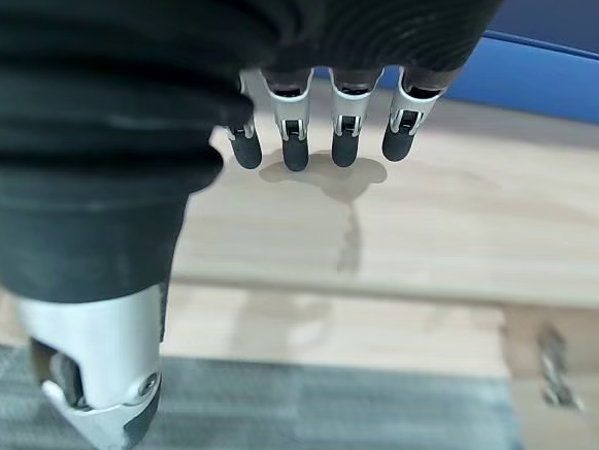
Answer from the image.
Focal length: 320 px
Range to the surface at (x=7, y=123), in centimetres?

4.4

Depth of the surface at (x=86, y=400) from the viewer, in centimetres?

6.7

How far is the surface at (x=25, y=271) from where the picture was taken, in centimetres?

5.7

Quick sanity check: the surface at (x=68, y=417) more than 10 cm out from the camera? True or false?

False.

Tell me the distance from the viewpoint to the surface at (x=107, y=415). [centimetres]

7.1

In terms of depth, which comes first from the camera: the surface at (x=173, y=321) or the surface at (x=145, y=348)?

surface at (x=145, y=348)

